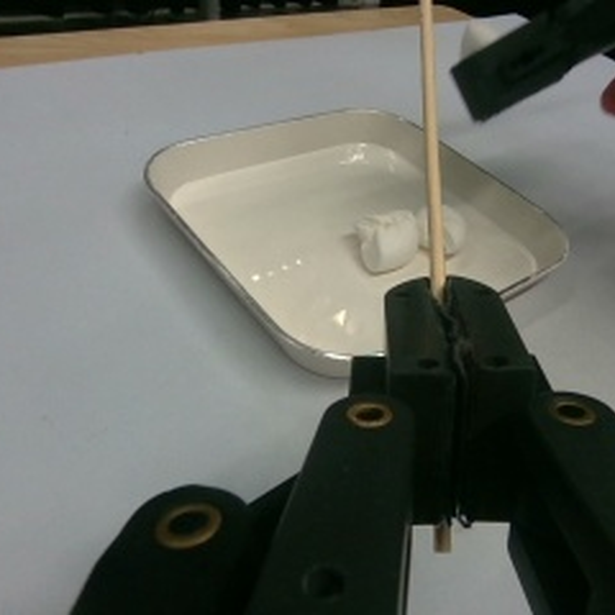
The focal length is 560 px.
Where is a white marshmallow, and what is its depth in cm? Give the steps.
Pixel: (385, 231)
Edges: (384, 215), (394, 268)
Span in pixels = √((394 - 384)² + (268 - 215)²) = 54 px
True span ≈ 2.3 cm
Depth = focal length × true span / span in pixels = 560 × 2.3 / 54 = 23.9 cm
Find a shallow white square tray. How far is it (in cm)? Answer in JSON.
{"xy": [270, 188], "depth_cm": 27.3}
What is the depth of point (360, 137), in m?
0.317
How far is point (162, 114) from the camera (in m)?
0.311
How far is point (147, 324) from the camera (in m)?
0.201
